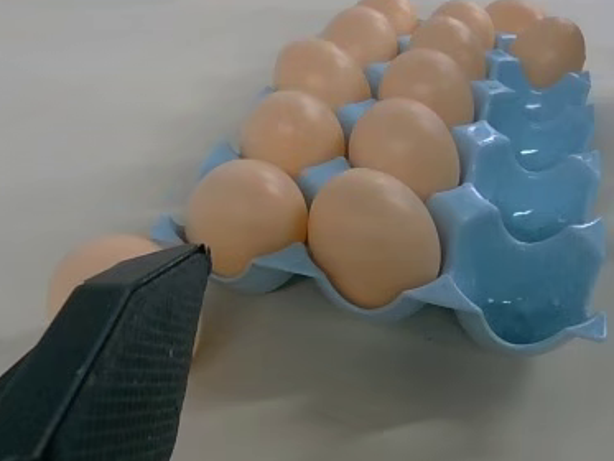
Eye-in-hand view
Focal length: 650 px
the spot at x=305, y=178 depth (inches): 8.4
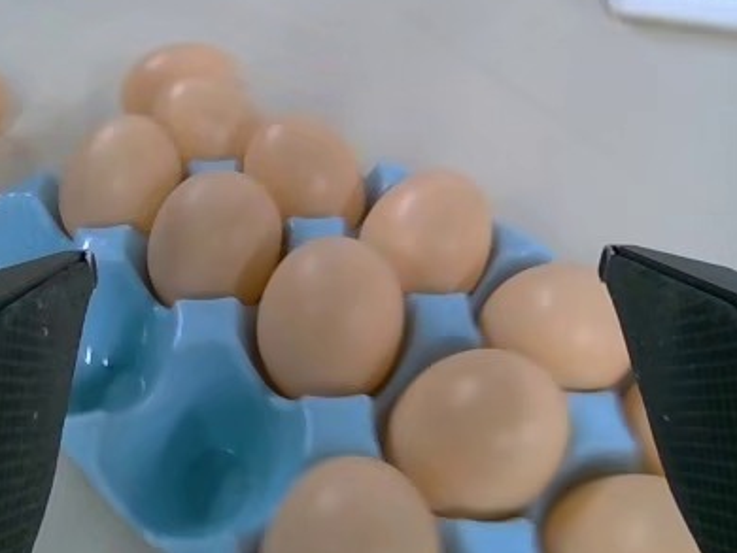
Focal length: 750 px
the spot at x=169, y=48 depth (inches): 11.5
